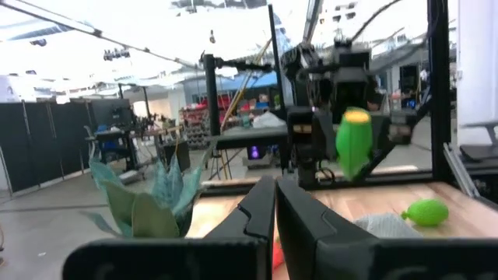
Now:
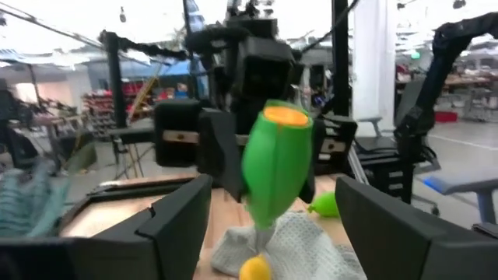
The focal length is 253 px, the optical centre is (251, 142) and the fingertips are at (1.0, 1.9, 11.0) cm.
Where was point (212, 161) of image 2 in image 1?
[319, 141]
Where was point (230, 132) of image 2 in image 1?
[330, 125]
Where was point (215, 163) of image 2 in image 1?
[321, 142]
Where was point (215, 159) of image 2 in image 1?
[321, 140]
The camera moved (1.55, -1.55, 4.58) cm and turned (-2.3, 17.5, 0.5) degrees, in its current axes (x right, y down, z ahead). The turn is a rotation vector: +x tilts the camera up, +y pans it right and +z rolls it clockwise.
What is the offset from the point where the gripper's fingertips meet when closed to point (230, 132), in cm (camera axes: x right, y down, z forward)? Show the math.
Same point in image 1: (330, 125)
Lens distortion: small
Corrected for the turn = (330, 125) rotated by (2.3, -17.5, -0.5) degrees = (250, 115)
Shift in x = 250 − 230 = 20 px
Pixels from centre = 250 − 251 = -1 px
Depth = (focal length × move right − pixels from centre × move ahead) ÷ shift = (253 × 1.55 − (-1) × 4.58) ÷ 20 = (392.15 − (-4.58)) ÷ 20 = 396.73 ÷ 20 = 19.8 cm
Right of the camera = (x − centre x) × depth ÷ focal length = (230 − 251) × 19.8 ÷ 253 = -1.6 cm
Down from the camera = (y − centre y) × depth ÷ focal length = (132 − 142) × 19.8 ÷ 253 = -0.8 cm
From the fingertips = (right, down, depth) − fingertips = (-1.6, -0.8, 19.8) − (1.0, 1.9, 11.0) = (-2.6, -2.7, 8.8) cm
Would closing now pinch that exact spot? no
